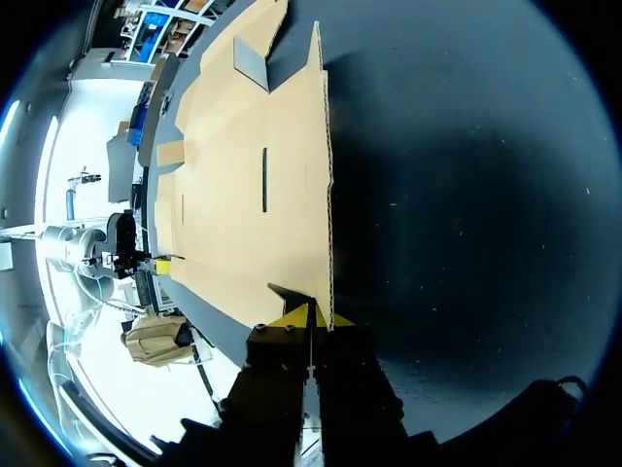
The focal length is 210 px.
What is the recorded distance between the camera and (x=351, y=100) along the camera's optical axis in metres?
0.088

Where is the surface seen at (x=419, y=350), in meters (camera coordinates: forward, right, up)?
(0.075, 0.049, -0.054)

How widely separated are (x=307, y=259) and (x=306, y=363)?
56mm

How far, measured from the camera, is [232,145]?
15.7 cm

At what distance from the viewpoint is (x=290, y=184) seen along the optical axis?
0.383 ft

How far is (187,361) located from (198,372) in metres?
0.675

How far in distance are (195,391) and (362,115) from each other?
466.5cm

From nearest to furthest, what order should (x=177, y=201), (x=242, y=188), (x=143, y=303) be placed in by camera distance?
(x=242, y=188) < (x=177, y=201) < (x=143, y=303)

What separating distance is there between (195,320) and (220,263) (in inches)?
6.33

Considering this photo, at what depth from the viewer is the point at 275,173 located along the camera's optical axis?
0.125 meters

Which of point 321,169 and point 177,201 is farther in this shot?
point 177,201

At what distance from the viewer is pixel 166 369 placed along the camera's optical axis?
2101 millimetres

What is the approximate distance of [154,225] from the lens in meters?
0.437

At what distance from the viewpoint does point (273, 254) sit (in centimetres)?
12.7

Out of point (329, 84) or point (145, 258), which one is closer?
point (329, 84)

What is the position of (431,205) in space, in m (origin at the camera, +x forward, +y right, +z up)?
(0.071, 0.047, 0.011)

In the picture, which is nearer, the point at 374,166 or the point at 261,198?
the point at 374,166

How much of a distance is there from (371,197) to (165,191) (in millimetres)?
339

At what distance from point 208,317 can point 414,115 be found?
27.5 cm

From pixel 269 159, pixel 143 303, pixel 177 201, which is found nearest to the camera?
pixel 269 159

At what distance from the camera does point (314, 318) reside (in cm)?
9.3

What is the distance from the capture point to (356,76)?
8.4cm

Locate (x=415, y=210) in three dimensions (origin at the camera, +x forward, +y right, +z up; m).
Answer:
(0.075, 0.041, 0.009)
